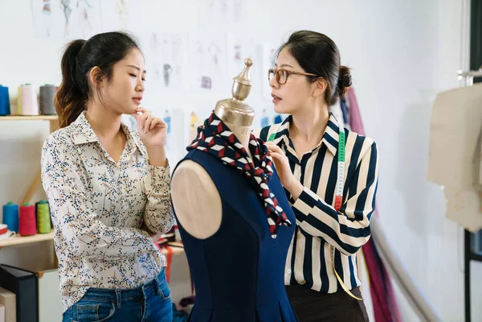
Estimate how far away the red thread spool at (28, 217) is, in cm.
263.3
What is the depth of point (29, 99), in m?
2.656
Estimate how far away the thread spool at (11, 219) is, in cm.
265.8
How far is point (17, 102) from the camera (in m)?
2.672
